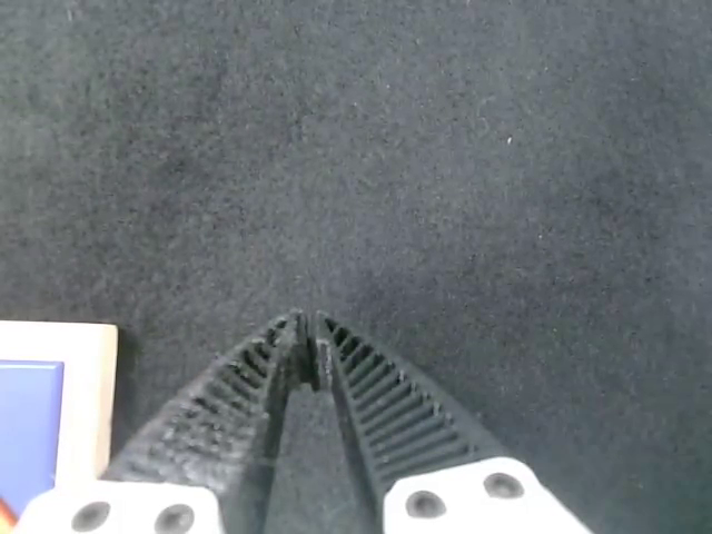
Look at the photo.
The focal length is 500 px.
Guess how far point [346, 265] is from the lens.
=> 15.3 centimeters
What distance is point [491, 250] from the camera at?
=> 15.3 centimeters
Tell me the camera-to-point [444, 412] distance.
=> 9.3 centimeters
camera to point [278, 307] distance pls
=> 15.1 centimeters
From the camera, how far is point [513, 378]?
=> 14.9 centimeters
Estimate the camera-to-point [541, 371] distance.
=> 14.9 centimeters
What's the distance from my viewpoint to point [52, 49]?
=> 16.0 centimeters
